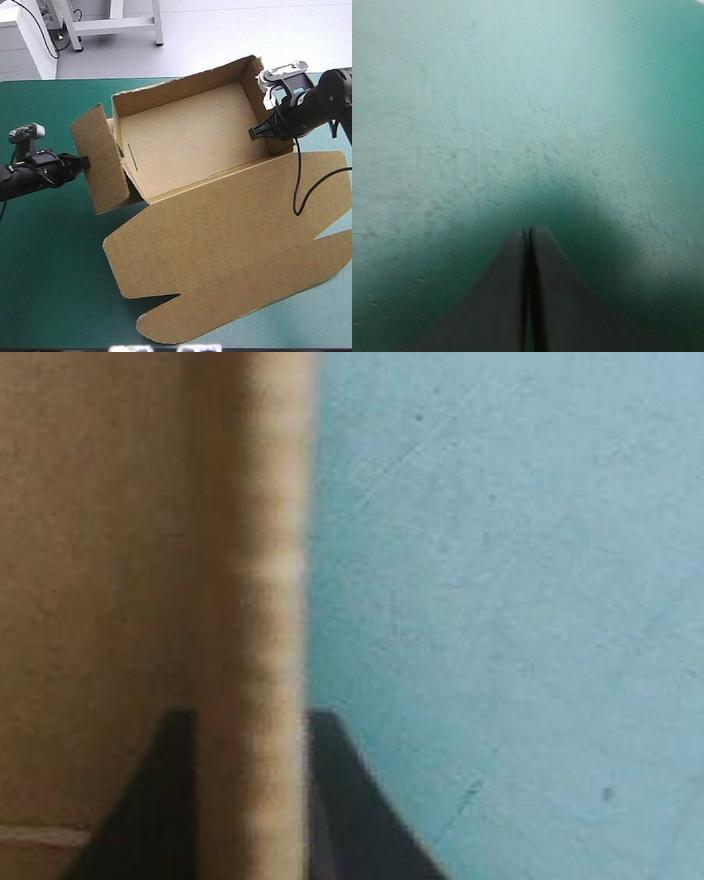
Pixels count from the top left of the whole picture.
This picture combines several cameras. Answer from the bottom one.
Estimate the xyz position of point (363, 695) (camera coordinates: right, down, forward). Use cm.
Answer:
(0.3, 2.3, 33.4)

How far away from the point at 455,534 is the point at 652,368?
0.08m

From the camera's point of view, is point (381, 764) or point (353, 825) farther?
point (381, 764)

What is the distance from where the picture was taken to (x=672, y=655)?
339 millimetres

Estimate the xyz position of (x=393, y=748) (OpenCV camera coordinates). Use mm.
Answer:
(11, 37, 334)

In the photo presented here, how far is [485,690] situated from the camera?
0.34 meters

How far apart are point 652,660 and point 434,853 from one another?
83mm

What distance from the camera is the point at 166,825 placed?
9.5cm

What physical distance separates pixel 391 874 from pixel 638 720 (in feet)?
0.85

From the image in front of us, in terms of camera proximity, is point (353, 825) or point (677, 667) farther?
point (677, 667)

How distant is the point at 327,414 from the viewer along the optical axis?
33.5 cm

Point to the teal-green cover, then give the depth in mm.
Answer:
(654,460), 342 mm

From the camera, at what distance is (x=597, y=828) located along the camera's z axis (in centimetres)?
33.5

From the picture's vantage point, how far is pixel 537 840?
1.096 feet

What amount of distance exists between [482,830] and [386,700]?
0.04 m

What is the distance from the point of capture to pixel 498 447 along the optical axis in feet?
1.12

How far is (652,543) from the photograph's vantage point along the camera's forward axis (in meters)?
0.34

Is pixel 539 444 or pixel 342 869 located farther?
pixel 539 444
